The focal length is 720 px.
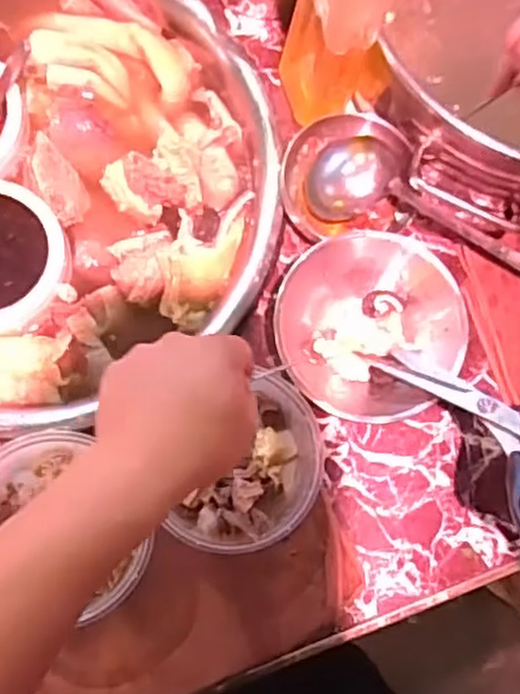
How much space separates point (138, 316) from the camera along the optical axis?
621 mm

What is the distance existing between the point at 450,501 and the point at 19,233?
426 millimetres

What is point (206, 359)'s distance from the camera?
0.40 metres

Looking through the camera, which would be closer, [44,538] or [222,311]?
[44,538]

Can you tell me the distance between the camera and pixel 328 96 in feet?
2.04

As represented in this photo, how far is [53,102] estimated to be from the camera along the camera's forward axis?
2.135ft

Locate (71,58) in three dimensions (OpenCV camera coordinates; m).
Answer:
(-0.167, -0.254, 0.655)

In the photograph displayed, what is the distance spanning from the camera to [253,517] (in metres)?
0.52

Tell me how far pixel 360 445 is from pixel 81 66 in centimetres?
41.4

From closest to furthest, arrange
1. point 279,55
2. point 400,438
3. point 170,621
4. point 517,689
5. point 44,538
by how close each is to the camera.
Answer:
point 44,538 → point 170,621 → point 400,438 → point 279,55 → point 517,689

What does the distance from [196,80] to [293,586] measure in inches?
18.15

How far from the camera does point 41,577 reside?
32.7 centimetres

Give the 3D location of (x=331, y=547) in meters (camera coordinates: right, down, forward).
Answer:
(0.058, 0.161, 0.568)

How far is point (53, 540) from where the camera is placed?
33.6 centimetres

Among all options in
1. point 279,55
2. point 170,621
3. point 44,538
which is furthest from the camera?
point 279,55

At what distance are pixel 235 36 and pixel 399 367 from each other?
0.33 m

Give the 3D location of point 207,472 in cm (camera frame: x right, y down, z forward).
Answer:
(-2.9, 6.8, 38.5)

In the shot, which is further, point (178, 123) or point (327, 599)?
point (178, 123)

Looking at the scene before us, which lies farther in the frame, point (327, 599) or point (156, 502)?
point (327, 599)

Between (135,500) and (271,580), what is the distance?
0.754 ft

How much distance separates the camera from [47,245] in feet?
1.95

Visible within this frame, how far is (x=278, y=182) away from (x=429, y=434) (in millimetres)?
249

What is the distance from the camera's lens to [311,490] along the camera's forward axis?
532 mm
